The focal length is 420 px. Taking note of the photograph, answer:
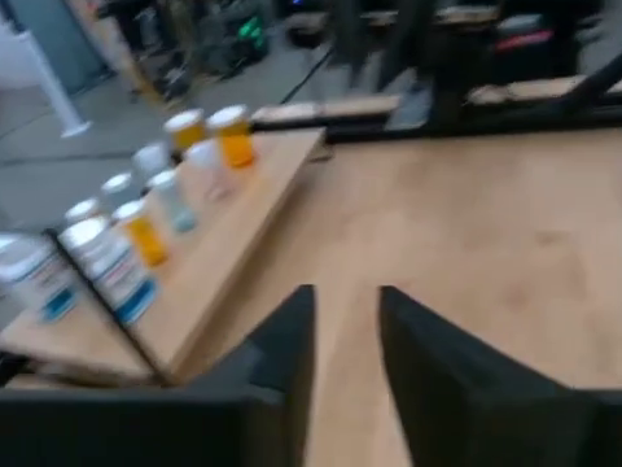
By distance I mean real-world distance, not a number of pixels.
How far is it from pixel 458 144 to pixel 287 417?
565 mm

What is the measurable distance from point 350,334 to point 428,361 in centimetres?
28.4

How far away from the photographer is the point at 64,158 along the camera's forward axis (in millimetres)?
3745

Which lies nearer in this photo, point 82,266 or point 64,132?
point 82,266

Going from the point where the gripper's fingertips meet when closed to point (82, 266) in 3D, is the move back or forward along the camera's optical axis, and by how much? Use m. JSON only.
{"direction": "forward", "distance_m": 0.128}

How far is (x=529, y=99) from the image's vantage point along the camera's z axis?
0.583 metres

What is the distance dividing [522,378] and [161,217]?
19.11 inches

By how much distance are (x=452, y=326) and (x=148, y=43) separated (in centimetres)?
514.4

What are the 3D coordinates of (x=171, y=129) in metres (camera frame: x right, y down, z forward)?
(-0.182, -0.136, 0.548)

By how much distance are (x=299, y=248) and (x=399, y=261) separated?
11.2 centimetres

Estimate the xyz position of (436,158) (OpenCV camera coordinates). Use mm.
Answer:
(165, -98, 554)

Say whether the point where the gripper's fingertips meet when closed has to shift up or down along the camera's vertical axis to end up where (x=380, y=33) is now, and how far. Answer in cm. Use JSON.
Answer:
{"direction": "up", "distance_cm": 19.1}

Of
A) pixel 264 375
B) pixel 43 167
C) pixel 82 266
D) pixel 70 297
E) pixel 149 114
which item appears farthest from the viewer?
pixel 149 114

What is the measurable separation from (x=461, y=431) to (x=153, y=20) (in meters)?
5.137

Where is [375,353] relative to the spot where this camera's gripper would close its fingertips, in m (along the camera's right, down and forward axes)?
(0.041, 0.074, 0.219)

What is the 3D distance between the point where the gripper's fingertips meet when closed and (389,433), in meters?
0.205

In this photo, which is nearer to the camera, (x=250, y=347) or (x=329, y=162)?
(x=250, y=347)

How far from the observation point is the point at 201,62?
457.2cm

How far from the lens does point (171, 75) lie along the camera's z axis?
4.452m

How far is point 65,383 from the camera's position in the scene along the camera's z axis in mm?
378

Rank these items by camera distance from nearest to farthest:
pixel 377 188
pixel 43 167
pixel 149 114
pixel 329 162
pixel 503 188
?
pixel 503 188, pixel 377 188, pixel 329 162, pixel 43 167, pixel 149 114

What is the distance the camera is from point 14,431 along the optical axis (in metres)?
0.037

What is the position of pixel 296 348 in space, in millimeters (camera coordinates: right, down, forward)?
(-3, 20, 72)

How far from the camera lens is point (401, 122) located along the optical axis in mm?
616

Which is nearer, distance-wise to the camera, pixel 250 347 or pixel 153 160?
pixel 250 347

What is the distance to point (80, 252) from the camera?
31.0 centimetres

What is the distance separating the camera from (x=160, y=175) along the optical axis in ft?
1.438
